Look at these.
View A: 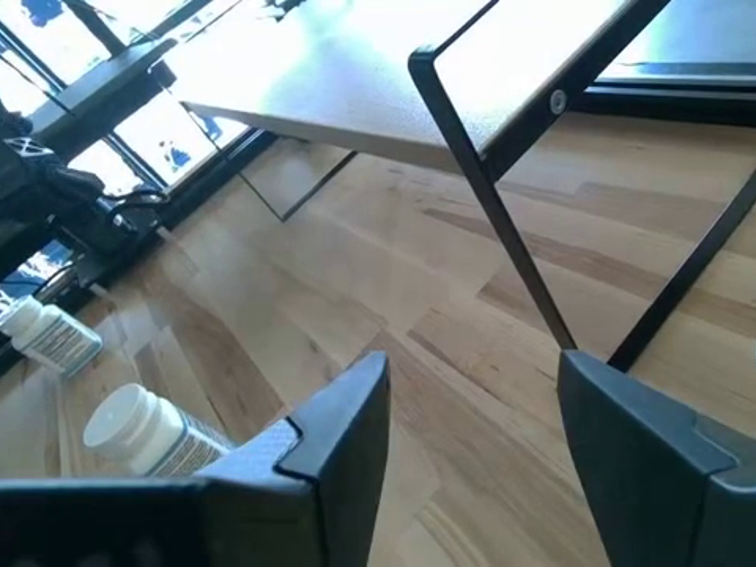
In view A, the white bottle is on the left.
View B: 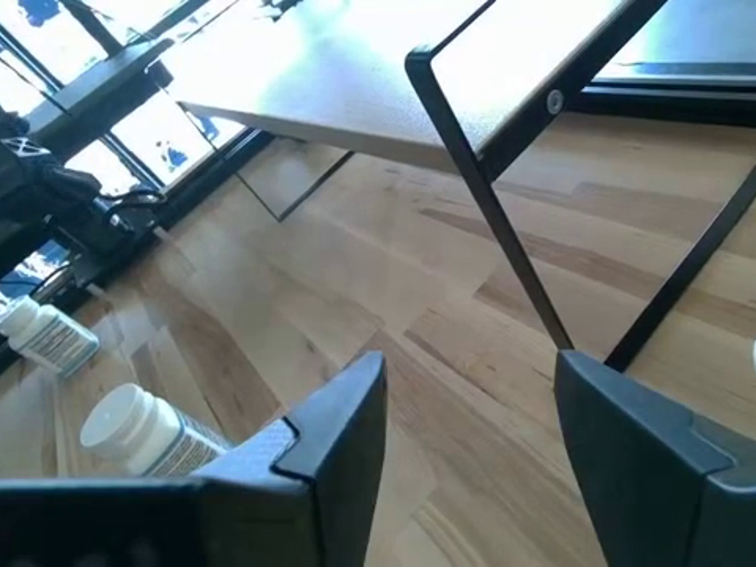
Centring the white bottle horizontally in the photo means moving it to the right.
